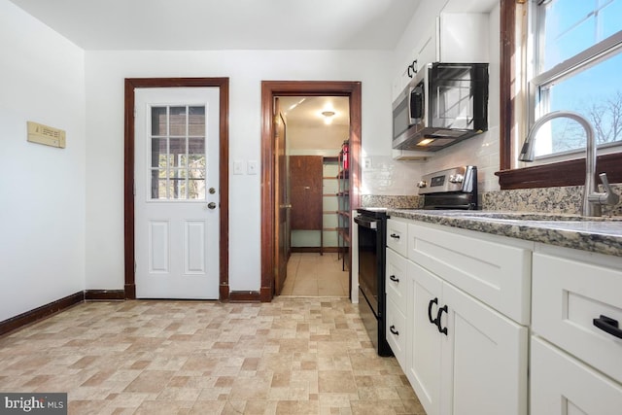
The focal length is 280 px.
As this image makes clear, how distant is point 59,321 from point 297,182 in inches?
139

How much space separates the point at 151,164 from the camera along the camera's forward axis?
8.50 ft

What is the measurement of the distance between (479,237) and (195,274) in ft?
7.95

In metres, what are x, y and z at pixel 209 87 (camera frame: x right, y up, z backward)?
(-0.94, 1.11, -2.56)

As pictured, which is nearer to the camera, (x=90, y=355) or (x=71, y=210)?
(x=90, y=355)

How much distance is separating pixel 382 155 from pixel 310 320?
1.57m

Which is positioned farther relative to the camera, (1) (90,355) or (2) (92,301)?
(2) (92,301)

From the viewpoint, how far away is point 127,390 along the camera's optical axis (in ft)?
4.35

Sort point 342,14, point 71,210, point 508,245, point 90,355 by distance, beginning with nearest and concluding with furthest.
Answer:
point 508,245
point 90,355
point 342,14
point 71,210

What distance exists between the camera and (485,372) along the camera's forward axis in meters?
0.70

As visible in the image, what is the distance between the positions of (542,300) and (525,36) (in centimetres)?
143

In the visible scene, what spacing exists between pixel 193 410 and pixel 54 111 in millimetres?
2573

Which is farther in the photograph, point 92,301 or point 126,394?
point 92,301

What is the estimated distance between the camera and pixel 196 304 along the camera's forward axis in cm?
246

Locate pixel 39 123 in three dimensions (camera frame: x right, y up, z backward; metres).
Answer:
(-2.11, 0.65, -2.13)

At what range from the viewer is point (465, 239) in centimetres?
81

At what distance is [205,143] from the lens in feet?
8.41

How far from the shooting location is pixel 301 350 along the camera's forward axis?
169 centimetres

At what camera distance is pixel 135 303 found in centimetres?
248

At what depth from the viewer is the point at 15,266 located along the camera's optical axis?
1979 mm

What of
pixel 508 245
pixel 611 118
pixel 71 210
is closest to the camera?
pixel 508 245

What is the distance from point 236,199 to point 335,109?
2315mm

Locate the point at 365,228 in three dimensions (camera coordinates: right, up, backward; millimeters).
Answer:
(369, -144, -1849)
